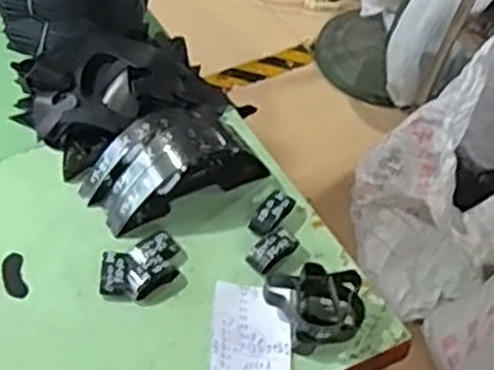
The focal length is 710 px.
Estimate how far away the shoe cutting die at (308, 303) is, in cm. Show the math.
Endpoints: (266, 302), (364, 302)
Physical size ≈ 12.8 cm
Size in pixels = 364 - 266 = 98 px
Depth = focal length × physical size / size in pixels = 710 × 12.8 / 98 = 92.7 cm
